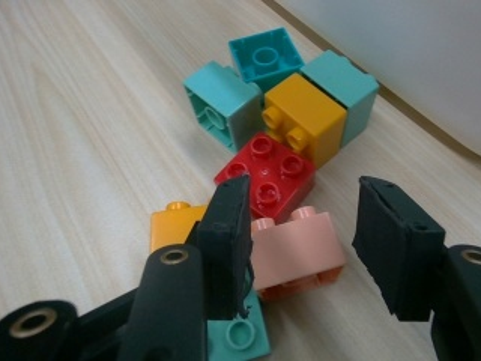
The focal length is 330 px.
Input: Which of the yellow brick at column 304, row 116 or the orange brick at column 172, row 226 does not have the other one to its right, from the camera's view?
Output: the yellow brick
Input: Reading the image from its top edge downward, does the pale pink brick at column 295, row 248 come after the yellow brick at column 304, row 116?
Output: yes
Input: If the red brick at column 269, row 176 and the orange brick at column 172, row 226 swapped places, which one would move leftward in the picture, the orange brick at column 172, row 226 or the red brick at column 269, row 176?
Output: the red brick
